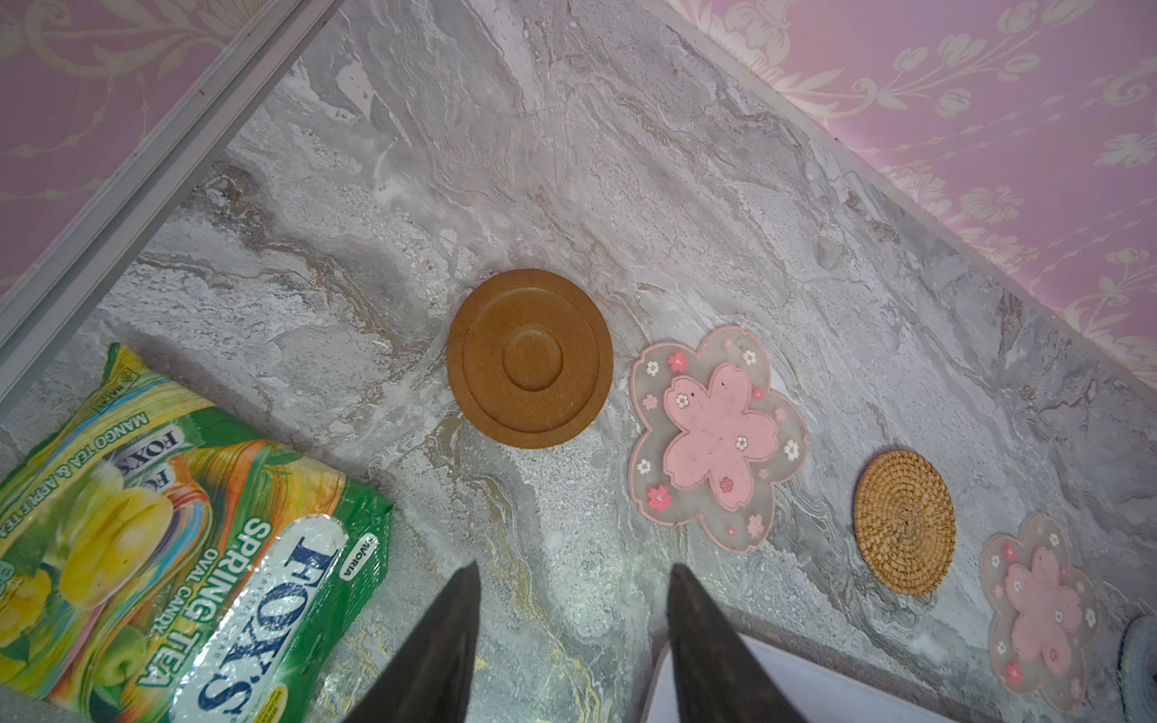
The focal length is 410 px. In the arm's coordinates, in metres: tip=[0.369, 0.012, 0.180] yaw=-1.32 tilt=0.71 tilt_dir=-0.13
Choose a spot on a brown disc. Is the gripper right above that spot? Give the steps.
Brown disc: pixel (528, 347)
Where the gripper would land: (493, 491)
Error right in the image ≈ 0.019 m
Error up in the image ≈ 0.085 m
Image right, in the arm's axes = (cos(yaw), sin(yaw)) = (cos(-1.32), sin(-1.32)) = (0.248, -0.969)
Image up, in the arm's axes = (-sin(yaw), cos(yaw)) = (0.969, 0.248)
Move = error right · image right + error up · image up = 0.019 · (0.248, -0.969) + 0.085 · (0.969, 0.248) = (0.087, 0.003) m
Target = tip + move = (0.369, 0.012) + (0.087, 0.003) = (0.456, 0.015) m
Length of the move = √(0.087² + 0.003²) = 0.087 m
Lined up (within 0.02 m)? 0.087 ≥ 0.02, so no
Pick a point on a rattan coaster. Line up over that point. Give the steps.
Rattan coaster: pixel (906, 518)
Where the gripper would land: (493, 491)
Error right in the image ≈ 0.335 m
Error up in the image ≈ -0.032 m
Image right, in the arm's axes = (cos(yaw), sin(yaw)) = (cos(-1.32), sin(-1.32)) = (0.248, -0.969)
Image up, in the arm's axes = (-sin(yaw), cos(yaw)) = (0.969, 0.248)
Move = error right · image right + error up · image up = 0.335 · (0.248, -0.969) + (-0.032) · (0.969, 0.248) = (0.052, -0.333) m
Target = tip + move = (0.369, 0.012) + (0.052, -0.333) = (0.421, -0.321) m
Length of the move = √(0.052² + (-0.333)²) = 0.337 m
Lined up already (within 0.02 m)? 0.337 ≥ 0.02, so no
